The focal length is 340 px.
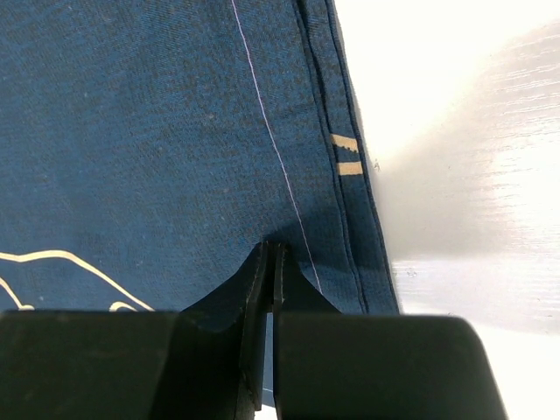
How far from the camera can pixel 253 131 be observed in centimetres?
12.0

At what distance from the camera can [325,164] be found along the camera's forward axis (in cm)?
11.7

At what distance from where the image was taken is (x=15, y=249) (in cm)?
23.3

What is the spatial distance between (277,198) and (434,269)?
64 millimetres

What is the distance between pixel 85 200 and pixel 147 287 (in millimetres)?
57

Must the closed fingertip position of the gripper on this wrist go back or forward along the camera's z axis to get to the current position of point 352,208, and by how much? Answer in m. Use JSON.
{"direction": "back", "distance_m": 0.025}

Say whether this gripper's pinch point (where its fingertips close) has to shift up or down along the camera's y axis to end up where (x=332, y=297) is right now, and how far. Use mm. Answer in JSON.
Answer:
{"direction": "down", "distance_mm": 20}

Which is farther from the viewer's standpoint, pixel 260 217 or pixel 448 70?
pixel 260 217

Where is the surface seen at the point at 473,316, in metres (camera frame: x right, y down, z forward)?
(0.072, 0.042, 0.131)

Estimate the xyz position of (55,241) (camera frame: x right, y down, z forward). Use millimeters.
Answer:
(-144, 21, 211)

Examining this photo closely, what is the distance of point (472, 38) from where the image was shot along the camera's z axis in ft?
0.282

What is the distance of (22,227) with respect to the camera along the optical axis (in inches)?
8.49

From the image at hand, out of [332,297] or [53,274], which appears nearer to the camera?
[332,297]

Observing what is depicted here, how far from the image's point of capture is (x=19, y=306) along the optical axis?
0.893 feet

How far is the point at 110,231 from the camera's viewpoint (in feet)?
0.599

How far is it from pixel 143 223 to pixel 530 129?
6.26 inches

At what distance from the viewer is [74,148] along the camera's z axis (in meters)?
0.162

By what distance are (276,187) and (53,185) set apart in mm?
133

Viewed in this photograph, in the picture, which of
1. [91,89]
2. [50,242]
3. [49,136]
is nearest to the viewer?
[91,89]

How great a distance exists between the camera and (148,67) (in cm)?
12.4

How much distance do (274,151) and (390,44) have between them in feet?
0.164

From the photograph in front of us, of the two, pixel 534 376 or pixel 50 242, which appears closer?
pixel 534 376

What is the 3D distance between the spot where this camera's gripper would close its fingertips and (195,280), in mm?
51

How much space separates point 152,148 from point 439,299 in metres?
0.131

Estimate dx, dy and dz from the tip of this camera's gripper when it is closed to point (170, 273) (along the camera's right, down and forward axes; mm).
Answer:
(-55, 15, 29)

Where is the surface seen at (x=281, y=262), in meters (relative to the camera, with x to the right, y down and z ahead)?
(-0.002, 0.019, 0.118)

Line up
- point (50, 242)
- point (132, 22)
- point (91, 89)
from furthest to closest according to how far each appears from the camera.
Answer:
1. point (50, 242)
2. point (91, 89)
3. point (132, 22)
